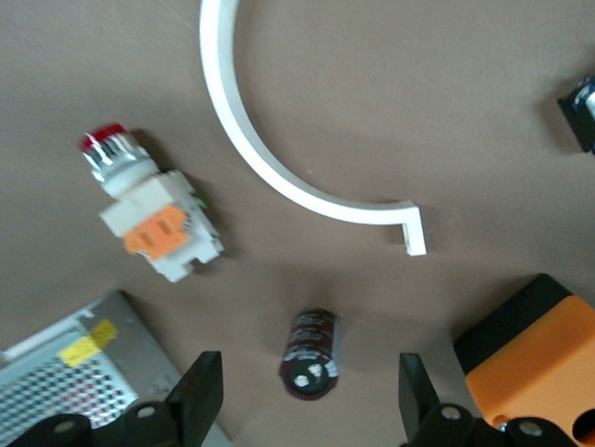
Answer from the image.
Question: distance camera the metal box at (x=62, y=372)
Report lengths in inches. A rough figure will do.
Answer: 8 in.

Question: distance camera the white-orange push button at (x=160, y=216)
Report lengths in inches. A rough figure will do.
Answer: 8 in.

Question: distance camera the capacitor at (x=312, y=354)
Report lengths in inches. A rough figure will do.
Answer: 8 in.

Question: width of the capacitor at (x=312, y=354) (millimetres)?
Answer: 26 mm.

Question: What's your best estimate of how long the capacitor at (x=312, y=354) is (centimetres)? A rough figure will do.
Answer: 5 cm.

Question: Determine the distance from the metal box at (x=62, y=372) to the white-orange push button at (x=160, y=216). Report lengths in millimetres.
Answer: 102 mm.

